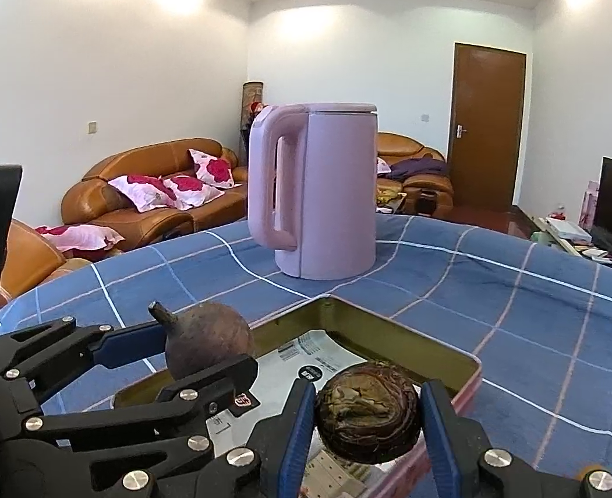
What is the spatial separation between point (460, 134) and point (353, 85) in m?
1.402

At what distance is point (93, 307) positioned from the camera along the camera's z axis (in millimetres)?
352

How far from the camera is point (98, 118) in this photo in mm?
2358

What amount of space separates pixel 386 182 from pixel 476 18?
2498 millimetres

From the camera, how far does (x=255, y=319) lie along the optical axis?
1.151 feet

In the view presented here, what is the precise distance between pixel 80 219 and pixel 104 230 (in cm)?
81.9

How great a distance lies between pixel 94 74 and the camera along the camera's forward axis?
2206mm

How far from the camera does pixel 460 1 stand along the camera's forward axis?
3.256m

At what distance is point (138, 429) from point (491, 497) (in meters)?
0.106

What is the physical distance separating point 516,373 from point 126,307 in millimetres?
396

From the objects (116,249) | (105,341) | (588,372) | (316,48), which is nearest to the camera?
(105,341)

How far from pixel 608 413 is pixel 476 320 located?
0.169m

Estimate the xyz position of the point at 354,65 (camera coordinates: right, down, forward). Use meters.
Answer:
(0.492, -2.223, 3.892)

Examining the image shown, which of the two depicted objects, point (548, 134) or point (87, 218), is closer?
point (87, 218)

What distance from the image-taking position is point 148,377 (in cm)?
20.1

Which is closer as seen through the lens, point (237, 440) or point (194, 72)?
point (237, 440)

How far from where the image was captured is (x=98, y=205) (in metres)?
2.081

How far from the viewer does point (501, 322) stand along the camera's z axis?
1.054 ft

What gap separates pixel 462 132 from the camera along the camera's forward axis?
3771 millimetres

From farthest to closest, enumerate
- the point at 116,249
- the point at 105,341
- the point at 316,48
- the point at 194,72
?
the point at 316,48 > the point at 194,72 > the point at 116,249 > the point at 105,341

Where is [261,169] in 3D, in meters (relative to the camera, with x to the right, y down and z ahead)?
(-0.047, -0.083, 0.366)

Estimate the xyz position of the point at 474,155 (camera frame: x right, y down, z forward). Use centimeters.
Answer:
(193.6, -115.7, 381.3)

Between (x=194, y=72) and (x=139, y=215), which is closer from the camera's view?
(x=139, y=215)
